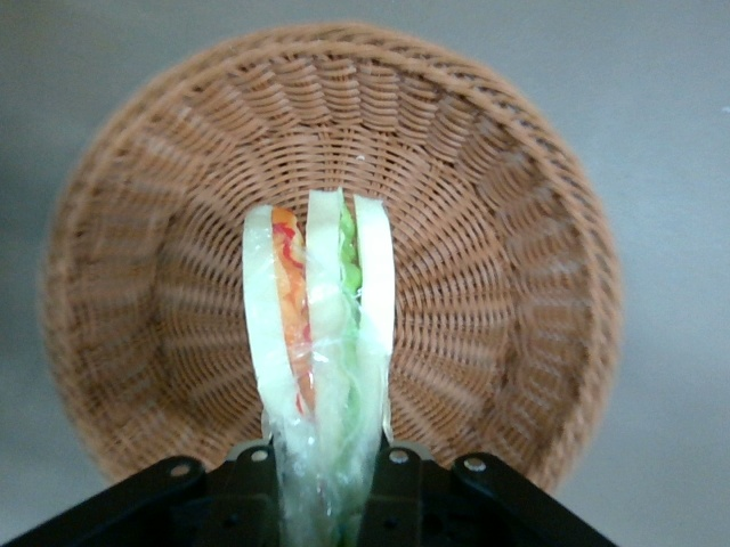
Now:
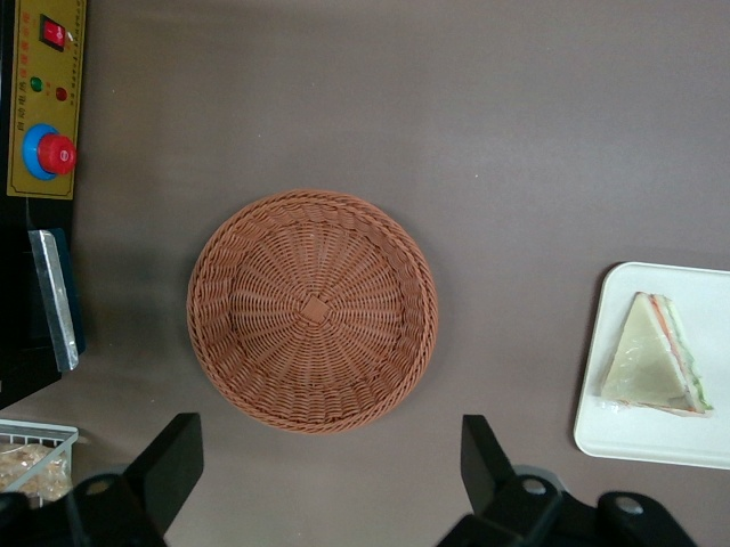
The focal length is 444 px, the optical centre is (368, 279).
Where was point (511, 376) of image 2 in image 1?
[676, 519]
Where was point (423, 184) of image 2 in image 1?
[614, 101]
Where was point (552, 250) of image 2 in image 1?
out of view
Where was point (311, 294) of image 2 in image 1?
hidden
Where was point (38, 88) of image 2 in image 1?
out of view
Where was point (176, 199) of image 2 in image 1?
[82, 19]
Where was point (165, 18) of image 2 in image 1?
out of view
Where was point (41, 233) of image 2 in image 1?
out of view
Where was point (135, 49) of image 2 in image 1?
out of view
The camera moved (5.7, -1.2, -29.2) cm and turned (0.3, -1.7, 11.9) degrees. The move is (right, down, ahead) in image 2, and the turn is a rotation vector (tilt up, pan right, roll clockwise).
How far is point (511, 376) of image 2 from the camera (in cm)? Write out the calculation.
Match in image 1: (676, 519)
Lens distortion: small
Without the rotation = (676, 519) rotated by (-0.3, 1.7, -11.9) degrees = (741, 456)
Shift in x = 741 - 511 = 230 px
Pixels from centre = 741 - 368 = 373 px
Depth = (focal length × move right - pixels from centre × move ahead) / shift = (444 × 5.7 - 373 × (-29.2)) / 230 = (2530.8 - (-10891.6)) / 230 = 13422.4 / 230 = 58.4 cm
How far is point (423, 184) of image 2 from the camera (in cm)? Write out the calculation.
Match in image 1: (614, 101)
Lens distortion: small
Without the rotation = (614, 101) rotated by (-0.3, 1.7, -11.9) degrees = (588, 52)
Shift in x = 588 - 423 = 165 px
Pixels from centre = 588 - 368 = 220 px
Depth = (focal length × move right - pixels from centre × move ahead) / shift = (444 × 5.7 - 220 × (-29.2)) / 165 = (2530.8 - (-6424)) / 165 = 8954.8 / 165 = 54.3 cm
